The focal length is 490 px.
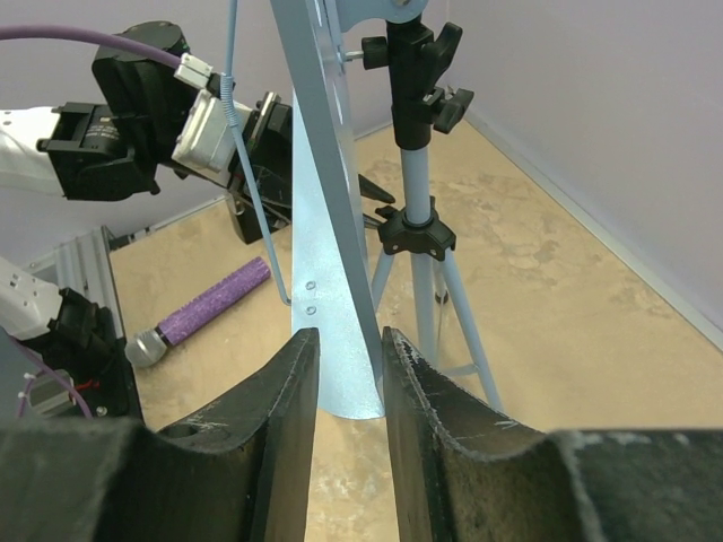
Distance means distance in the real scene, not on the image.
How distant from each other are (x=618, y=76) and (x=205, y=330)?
67.1 cm

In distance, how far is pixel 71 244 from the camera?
888mm

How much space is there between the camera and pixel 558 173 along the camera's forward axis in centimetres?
81.5

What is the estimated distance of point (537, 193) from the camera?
812 mm

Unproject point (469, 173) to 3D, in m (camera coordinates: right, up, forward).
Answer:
(0.188, 0.171, 0.864)

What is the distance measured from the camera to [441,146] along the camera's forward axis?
3.005ft

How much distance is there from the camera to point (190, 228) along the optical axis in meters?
0.877

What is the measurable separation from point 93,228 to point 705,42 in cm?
95.5

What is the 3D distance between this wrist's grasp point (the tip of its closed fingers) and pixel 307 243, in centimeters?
10.1

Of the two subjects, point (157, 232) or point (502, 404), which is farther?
point (157, 232)

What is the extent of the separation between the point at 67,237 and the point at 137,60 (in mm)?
667

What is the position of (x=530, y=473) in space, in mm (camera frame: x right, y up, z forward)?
(13, -15, 36)

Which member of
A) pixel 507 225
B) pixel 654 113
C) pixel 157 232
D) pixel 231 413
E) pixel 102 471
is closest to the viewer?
pixel 102 471

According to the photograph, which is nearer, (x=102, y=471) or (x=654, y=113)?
(x=102, y=471)

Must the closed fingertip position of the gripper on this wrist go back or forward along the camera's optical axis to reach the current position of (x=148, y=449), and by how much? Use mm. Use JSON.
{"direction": "back", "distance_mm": 111}

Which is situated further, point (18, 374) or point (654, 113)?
point (18, 374)

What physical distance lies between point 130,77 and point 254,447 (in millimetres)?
369

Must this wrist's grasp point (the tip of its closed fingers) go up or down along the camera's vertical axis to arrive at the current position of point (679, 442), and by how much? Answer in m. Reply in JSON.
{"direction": "up", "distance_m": 0.016}

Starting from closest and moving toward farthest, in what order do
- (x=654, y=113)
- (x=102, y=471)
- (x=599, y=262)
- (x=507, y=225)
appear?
(x=102, y=471) < (x=654, y=113) < (x=599, y=262) < (x=507, y=225)

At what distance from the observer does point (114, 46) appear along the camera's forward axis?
13.65 inches

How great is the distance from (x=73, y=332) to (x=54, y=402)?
0.481 feet

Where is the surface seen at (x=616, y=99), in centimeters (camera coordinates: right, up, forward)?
(33.6, 22.6, 65.3)

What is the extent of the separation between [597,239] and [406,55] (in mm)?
563

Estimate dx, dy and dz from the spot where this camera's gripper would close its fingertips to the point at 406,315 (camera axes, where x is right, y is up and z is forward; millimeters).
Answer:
(68, -36, 559)

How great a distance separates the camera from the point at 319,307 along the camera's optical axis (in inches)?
8.40

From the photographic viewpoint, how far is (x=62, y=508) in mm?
30

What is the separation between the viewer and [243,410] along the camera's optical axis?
3.27 inches
